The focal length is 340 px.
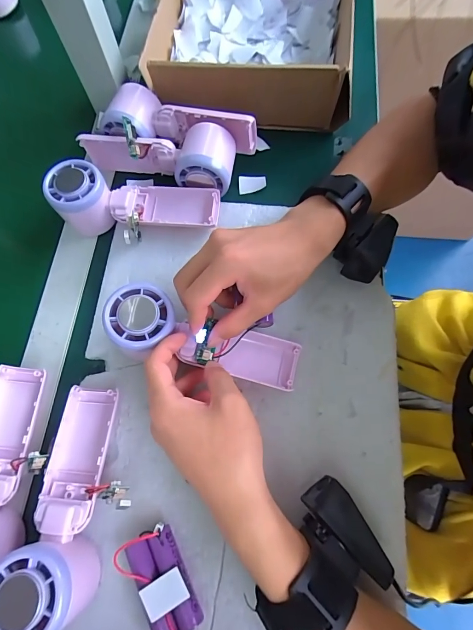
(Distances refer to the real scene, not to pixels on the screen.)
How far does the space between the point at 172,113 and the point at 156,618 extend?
0.432 m

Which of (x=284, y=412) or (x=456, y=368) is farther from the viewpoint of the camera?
(x=456, y=368)

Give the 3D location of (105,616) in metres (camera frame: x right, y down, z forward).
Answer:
(-0.097, 0.223, 0.250)

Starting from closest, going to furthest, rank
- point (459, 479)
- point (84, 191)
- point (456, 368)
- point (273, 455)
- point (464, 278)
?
point (273, 455) < point (84, 191) < point (459, 479) < point (456, 368) < point (464, 278)

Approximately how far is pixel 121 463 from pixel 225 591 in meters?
0.123

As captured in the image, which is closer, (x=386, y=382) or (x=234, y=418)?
(x=234, y=418)

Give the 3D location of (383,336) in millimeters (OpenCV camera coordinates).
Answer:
(133, 20, 310)

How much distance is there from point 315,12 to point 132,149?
302 mm

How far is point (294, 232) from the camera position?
269mm

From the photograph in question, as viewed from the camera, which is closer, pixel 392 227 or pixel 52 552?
pixel 52 552

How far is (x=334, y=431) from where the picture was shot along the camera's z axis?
0.942 feet

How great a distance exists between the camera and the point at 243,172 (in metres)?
0.378

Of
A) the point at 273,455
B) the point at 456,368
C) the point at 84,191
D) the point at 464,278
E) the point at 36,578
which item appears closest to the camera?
the point at 36,578

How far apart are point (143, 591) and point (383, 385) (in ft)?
0.792

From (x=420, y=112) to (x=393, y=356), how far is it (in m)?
0.232

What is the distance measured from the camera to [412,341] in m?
0.421

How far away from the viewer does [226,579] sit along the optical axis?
0.254 metres

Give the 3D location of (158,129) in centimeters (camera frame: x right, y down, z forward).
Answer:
(-8.4, -20.0, 37.0)

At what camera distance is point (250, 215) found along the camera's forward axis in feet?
1.176

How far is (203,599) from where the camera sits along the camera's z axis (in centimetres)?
25.0

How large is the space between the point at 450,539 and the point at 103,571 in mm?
353

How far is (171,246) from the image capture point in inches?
13.77

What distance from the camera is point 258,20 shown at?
44.1cm
